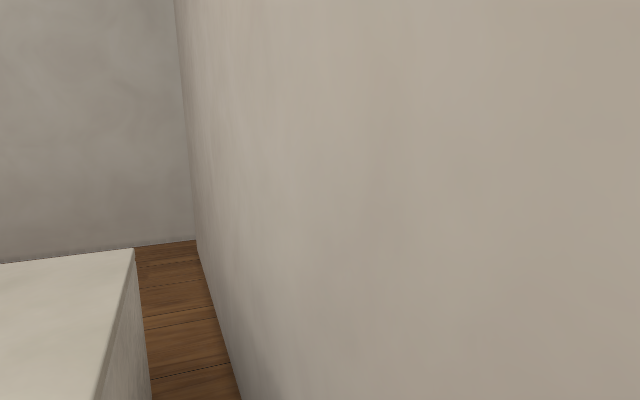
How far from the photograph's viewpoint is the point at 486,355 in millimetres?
205

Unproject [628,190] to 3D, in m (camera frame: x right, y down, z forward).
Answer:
(0.096, -0.003, 0.134)

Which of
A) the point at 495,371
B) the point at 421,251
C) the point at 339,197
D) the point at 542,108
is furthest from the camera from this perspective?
the point at 339,197

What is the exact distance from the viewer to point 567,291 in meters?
0.159

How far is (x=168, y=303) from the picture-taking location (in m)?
1.953

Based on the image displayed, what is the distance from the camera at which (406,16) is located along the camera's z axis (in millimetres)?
241

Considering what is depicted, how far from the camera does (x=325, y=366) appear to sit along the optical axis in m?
0.446

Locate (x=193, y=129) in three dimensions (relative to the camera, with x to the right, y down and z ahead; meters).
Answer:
(-0.596, -0.332, 2.026)

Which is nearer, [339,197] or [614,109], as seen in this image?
[614,109]

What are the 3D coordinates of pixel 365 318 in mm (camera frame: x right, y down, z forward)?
(36, 93, 336)

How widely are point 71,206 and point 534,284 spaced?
3.206 m

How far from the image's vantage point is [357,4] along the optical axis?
0.296 metres

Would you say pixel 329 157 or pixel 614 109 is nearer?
pixel 614 109

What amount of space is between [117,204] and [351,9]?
301.1cm

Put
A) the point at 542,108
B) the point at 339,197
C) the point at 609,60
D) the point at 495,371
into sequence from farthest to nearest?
the point at 339,197, the point at 495,371, the point at 542,108, the point at 609,60

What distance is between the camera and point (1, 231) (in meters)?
2.750

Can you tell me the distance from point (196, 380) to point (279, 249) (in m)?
0.939

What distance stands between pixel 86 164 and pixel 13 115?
49.6 centimetres

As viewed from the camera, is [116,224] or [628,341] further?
[116,224]

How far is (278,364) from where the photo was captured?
67.7 centimetres

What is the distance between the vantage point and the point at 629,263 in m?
0.136

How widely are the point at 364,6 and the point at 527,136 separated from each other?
0.543 ft

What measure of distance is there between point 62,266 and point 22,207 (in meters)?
2.179
